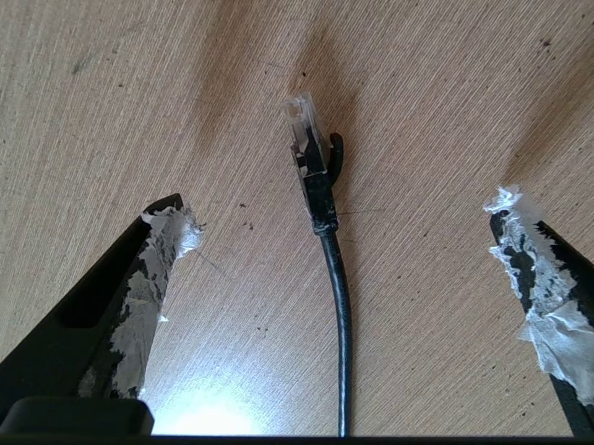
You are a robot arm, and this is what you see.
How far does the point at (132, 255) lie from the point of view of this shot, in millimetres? 91 mm
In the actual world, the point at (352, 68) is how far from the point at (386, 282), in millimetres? 77 mm
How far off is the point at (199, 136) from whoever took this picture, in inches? 5.3 in
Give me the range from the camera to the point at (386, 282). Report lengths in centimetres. 15.1 cm
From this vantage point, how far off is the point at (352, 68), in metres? 0.121 m
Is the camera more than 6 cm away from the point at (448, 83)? yes
